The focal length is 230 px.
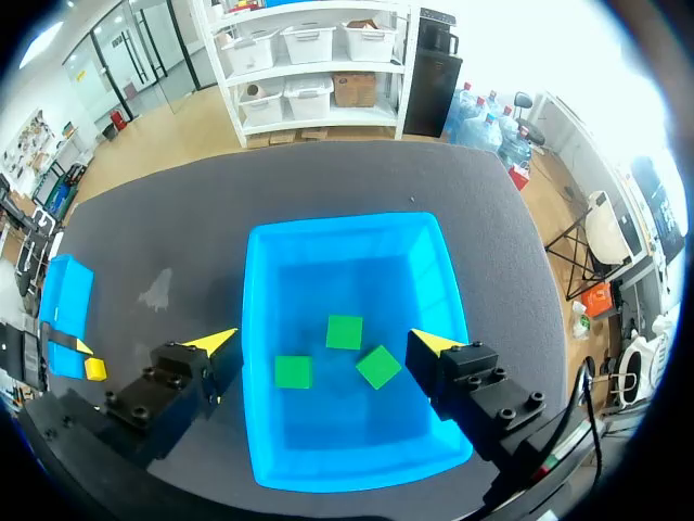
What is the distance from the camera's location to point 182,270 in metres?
0.261

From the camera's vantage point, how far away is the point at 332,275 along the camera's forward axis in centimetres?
24.3

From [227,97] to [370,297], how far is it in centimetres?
148.9

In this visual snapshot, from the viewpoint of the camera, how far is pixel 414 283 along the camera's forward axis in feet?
0.761

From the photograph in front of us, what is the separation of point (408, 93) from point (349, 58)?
0.417 metres

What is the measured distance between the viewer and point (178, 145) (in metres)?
1.609

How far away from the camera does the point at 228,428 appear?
17.6cm

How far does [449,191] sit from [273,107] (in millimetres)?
1323

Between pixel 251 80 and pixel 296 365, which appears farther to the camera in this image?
pixel 251 80

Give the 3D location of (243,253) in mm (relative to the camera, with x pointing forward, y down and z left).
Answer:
(268, 0, 110)

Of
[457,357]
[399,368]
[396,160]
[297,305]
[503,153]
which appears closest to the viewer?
[457,357]

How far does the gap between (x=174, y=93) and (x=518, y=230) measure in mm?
3772

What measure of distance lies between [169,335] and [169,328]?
0.39 inches

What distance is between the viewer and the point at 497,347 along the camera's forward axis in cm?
19.9

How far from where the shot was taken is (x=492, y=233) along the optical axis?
0.263 metres

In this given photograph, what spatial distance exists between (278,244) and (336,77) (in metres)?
1.445

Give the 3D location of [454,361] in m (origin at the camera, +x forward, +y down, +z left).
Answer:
(0.065, 0.038, -0.042)

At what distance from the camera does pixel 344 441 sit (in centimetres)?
17.0

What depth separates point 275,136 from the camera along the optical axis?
1412 mm

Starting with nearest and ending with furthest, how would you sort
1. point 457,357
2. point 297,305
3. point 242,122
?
point 457,357, point 297,305, point 242,122

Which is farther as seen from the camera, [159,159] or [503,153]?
[159,159]

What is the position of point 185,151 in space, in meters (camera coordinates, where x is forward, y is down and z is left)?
(1.551, -0.889, 1.282)

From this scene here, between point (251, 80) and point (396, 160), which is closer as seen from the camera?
point (396, 160)
